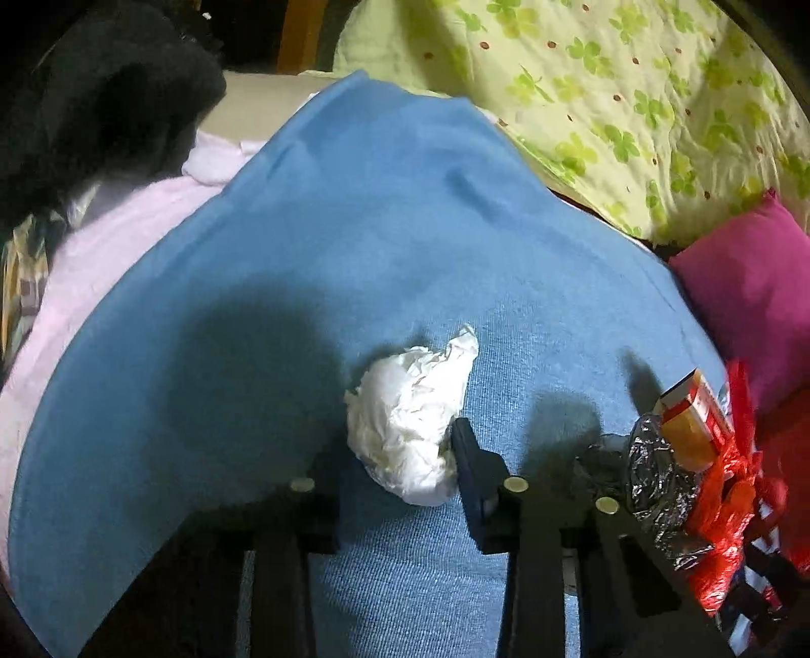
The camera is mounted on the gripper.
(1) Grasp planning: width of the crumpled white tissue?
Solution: approx. 1.7 in
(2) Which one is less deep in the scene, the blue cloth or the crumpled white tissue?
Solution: the crumpled white tissue
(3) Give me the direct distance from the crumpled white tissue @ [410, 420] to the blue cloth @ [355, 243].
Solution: approx. 5.8 in
